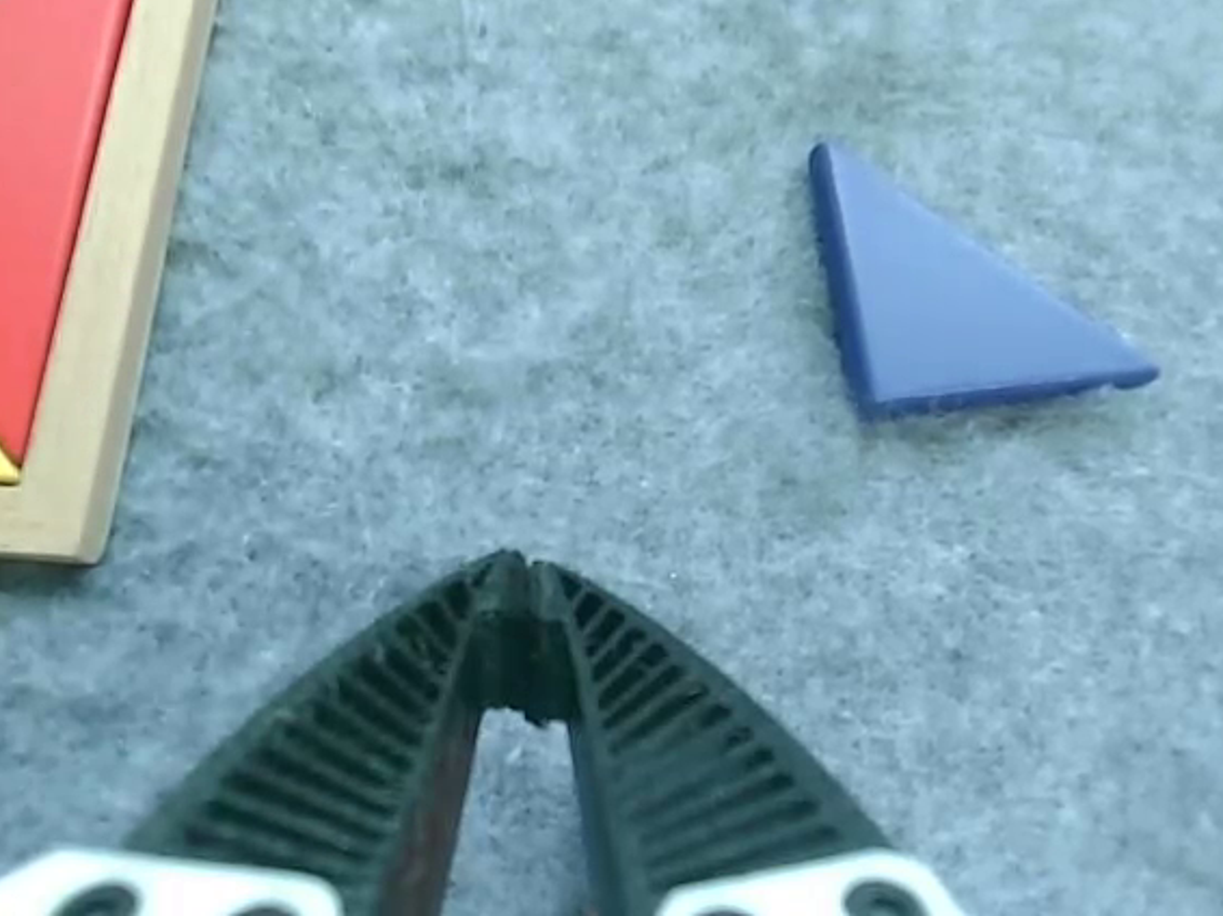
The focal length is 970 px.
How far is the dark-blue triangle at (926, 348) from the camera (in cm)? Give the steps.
Real size ≈ 3.3 cm
Endpoints: (878, 420), (991, 254)
Size in pixels = √((991 − 878)² + (420 − 254)²) = 201 px
Distance from the camera = focal length × real size / size in pixels = 970 × 3.3 / 201 = 15.9 cm
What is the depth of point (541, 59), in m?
0.171
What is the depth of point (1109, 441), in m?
0.159
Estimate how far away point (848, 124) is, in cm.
17.2
